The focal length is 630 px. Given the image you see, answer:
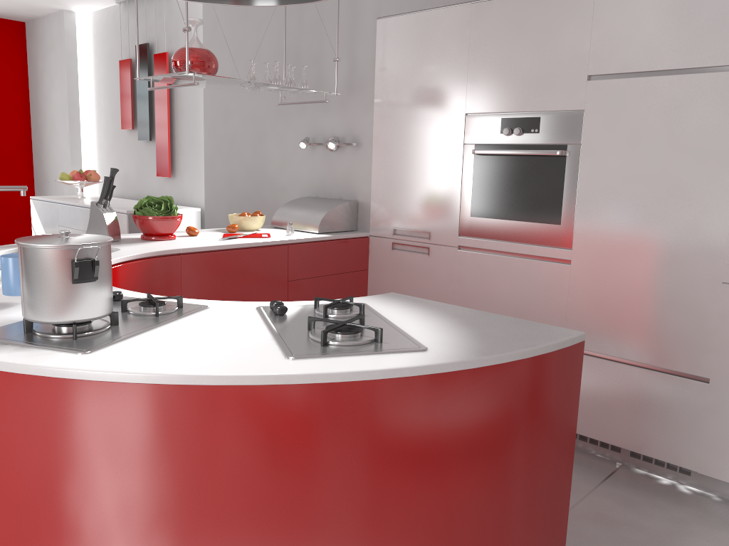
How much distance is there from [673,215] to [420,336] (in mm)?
1552

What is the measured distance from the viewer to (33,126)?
6.68 metres

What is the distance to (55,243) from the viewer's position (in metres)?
1.26

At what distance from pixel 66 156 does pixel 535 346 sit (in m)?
5.99

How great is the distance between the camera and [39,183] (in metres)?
6.73

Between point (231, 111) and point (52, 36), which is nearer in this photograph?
point (231, 111)

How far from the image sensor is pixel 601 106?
2.62 m

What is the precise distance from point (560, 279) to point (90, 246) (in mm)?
2101

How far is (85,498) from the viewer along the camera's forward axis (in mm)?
1177

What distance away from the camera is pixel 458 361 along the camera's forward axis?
126 cm

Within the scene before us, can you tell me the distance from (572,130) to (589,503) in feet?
5.02

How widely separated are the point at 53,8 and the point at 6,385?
588cm

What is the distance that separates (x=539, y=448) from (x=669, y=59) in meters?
1.75

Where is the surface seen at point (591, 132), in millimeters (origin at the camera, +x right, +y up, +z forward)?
(955, 592, 2659)

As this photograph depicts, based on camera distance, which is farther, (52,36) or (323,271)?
(52,36)

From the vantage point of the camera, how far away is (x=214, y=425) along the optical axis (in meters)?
1.14

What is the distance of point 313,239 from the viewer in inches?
128

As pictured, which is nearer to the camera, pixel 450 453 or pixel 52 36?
pixel 450 453

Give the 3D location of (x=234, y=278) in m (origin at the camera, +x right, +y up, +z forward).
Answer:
(-0.60, -0.02, 2.93)

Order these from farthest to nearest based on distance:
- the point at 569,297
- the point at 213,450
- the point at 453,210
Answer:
the point at 453,210 → the point at 569,297 → the point at 213,450

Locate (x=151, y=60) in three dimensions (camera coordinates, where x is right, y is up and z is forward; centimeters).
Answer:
(-181, 181, 535)

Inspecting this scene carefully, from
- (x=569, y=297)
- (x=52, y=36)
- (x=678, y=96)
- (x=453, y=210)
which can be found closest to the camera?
(x=678, y=96)

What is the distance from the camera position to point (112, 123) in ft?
19.5
